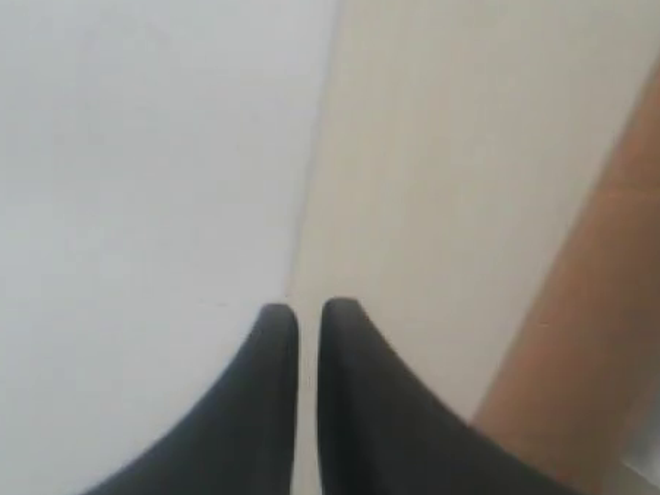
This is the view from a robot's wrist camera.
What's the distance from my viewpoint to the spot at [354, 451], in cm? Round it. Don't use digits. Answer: Eight centimetres.
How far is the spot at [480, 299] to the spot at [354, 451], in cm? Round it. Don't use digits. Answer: Twenty-seven centimetres.
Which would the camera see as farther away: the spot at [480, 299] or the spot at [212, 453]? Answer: The spot at [480, 299].
